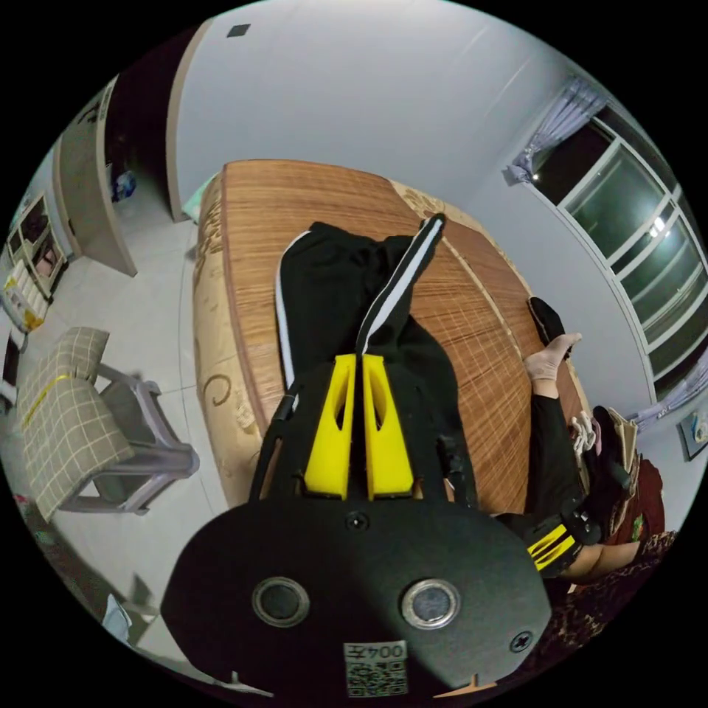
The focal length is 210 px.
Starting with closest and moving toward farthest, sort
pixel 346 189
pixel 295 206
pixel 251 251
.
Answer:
1. pixel 251 251
2. pixel 295 206
3. pixel 346 189

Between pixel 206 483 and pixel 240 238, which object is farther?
pixel 206 483

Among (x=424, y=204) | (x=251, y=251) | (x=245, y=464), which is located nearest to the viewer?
(x=245, y=464)

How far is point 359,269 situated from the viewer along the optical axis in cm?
46.4

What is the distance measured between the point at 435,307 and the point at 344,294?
29.7cm

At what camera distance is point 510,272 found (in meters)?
1.136

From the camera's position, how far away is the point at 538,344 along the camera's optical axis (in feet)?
2.785

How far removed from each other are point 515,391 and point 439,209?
121.6cm

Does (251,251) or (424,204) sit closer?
(251,251)

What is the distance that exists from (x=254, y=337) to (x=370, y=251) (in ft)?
1.164

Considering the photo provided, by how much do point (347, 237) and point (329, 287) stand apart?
19.4 centimetres

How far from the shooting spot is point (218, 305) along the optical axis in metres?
0.342

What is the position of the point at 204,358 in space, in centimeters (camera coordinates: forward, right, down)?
(32.2, -28.2, -0.3)

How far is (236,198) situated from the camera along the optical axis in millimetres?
479

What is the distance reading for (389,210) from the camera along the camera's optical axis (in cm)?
77.3

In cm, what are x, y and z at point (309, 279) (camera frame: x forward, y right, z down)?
(41.2, -10.1, -17.2)

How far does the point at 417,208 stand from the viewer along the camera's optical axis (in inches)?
36.51

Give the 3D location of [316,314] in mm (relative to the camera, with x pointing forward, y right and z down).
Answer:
(390, -80, -89)

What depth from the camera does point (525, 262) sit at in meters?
1.249

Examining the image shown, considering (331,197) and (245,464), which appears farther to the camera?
(331,197)

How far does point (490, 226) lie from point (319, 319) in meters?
2.010

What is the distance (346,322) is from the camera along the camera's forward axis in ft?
1.351

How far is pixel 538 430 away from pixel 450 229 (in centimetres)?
108.2
